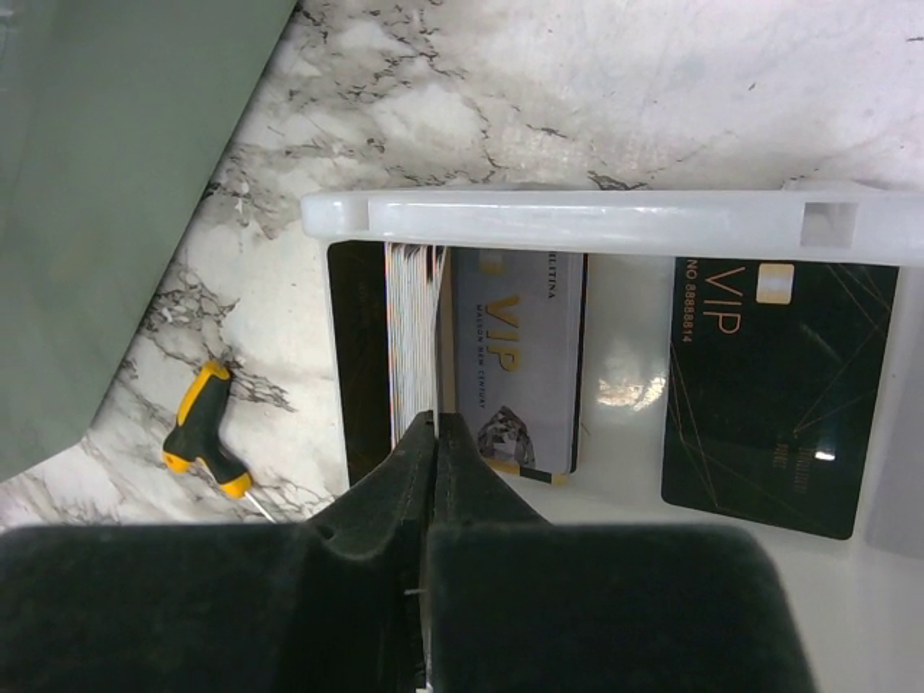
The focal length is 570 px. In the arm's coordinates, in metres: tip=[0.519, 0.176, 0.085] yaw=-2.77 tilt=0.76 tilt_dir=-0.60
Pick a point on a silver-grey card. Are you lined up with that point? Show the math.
Silver-grey card: pixel (519, 363)
Spot straight below the gripper: (529, 366)
Error right in the image: about -0.004 m
Error up in the image: about 0.001 m
Image right, in the arm's axes = (cos(yaw), sin(yaw)) = (cos(-2.77), sin(-2.77)) = (-0.932, -0.363)
Image up, in the arm's axes = (-sin(yaw), cos(yaw)) = (0.363, -0.932)
Move = error right * image right + error up * image up = -0.004 * (-0.932, -0.363) + 0.001 * (0.363, -0.932) = (0.004, 0.001) m
Goal = tip + move = (0.519, 0.176) + (0.004, 0.001) = (0.523, 0.177) m
Length of the move = sqrt(0.004^2 + 0.001^2) = 0.004 m
Lined up (within 0.02 m)? 0.004 < 0.02, so yes
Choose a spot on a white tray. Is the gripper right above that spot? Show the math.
White tray: pixel (607, 224)
Spot straight below the gripper: (529, 366)
Error right in the image: about 0.045 m
Error up in the image: about 0.053 m
Image right, in the arm's axes = (cos(yaw), sin(yaw)) = (cos(-2.77), sin(-2.77)) = (-0.932, -0.363)
Image up, in the arm's axes = (-sin(yaw), cos(yaw)) = (0.363, -0.932)
Move = error right * image right + error up * image up = 0.045 * (-0.932, -0.363) + 0.053 * (0.363, -0.932) = (-0.023, -0.066) m
Goal = tip + move = (0.519, 0.176) + (-0.023, -0.066) = (0.496, 0.110) m
Length of the move = sqrt((-0.023)^2 + (-0.066)^2) = 0.070 m
Lined up (within 0.02 m)? 0.070 >= 0.02, so no
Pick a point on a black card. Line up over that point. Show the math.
Black card: pixel (780, 399)
Spot straight below the gripper: (529, 366)
Error right in the image: about 0.078 m
Error up in the image: about 0.001 m
Image right, in the arm's axes = (cos(yaw), sin(yaw)) = (cos(-2.77), sin(-2.77)) = (-0.932, -0.363)
Image up, in the arm's axes = (-sin(yaw), cos(yaw)) = (0.363, -0.932)
Move = error right * image right + error up * image up = 0.078 * (-0.932, -0.363) + 0.001 * (0.363, -0.932) = (-0.072, -0.029) m
Goal = tip + move = (0.519, 0.176) + (-0.072, -0.029) = (0.447, 0.147) m
Length of the move = sqrt((-0.072)^2 + (-0.029)^2) = 0.078 m
Lined up before the move (within 0.02 m)? 0.078 >= 0.02, so no
